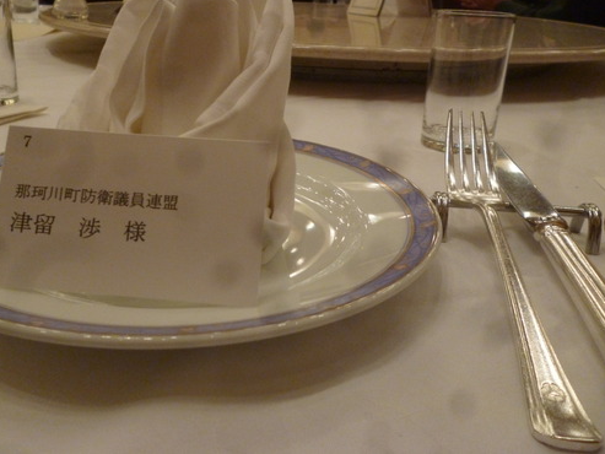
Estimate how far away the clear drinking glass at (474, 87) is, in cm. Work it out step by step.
Edges: (459, 10), (442, 151)
Physical size ~ 10.8 cm
Apparent size = sqrt((459 - 442)**2 + (151 - 10)**2) = 142 px
Focal length ~ 560 px
Distance from the camera = focal length * physical size / apparent size = 560 * 10.8 / 142 = 42.6 cm
